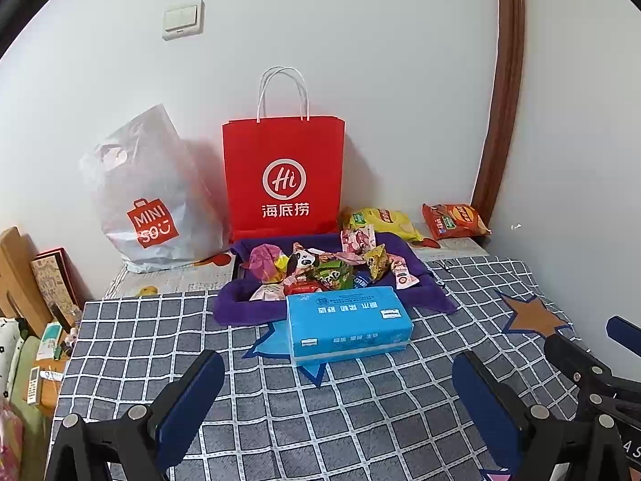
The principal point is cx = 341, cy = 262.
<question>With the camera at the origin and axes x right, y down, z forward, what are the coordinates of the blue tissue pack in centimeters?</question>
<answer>(-0.4, 6.3, 33.4)</answer>
